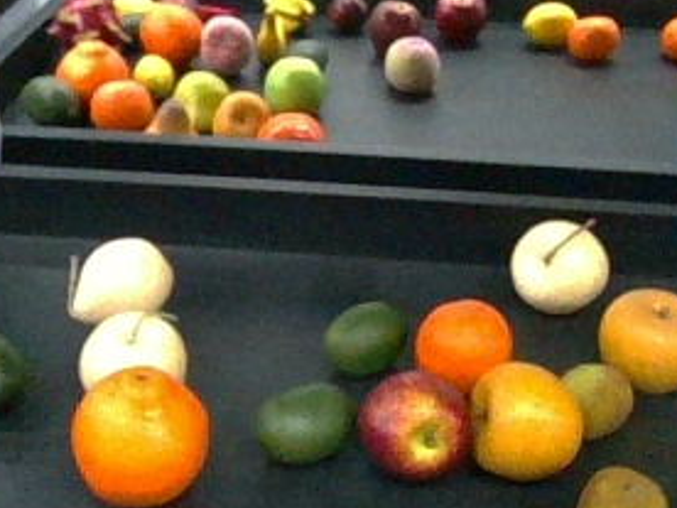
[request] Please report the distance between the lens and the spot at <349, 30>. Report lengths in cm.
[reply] 163.6 cm
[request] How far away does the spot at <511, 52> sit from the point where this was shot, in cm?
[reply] 158.3 cm
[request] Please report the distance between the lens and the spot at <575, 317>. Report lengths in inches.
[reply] 36.3 in
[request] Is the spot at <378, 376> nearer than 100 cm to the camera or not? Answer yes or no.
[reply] yes
